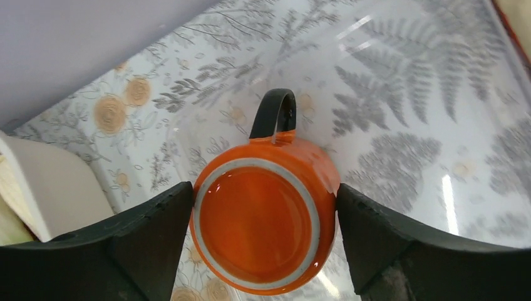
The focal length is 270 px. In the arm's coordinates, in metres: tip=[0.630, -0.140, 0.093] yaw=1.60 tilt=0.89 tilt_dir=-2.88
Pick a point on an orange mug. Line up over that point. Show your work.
Orange mug: at (262, 222)
Spot straight below the gripper: (262, 187)
Gap right in the picture ≈ 0.006 m
Gap up in the picture ≈ -0.014 m
Picture right, in the arm's axes = (cos(yaw), sin(yaw)) = (cos(1.60), sin(1.60)) = (-0.029, 1.000)
Picture up, in the arm's axes = (-sin(yaw), cos(yaw)) = (-1.000, -0.029)
Move = gap right × picture right + gap up × picture up = 0.006 × (-0.029, 1.000) + (-0.014) × (-1.000, -0.029) = (0.014, 0.006) m
Goal = tip + move = (0.630, -0.140) + (0.014, 0.006) = (0.644, -0.134) m
Length of the move = √(0.014² + 0.006²) = 0.015 m
Lined up to begin with (within 0.02 m)? 0.015 < 0.02, so yes
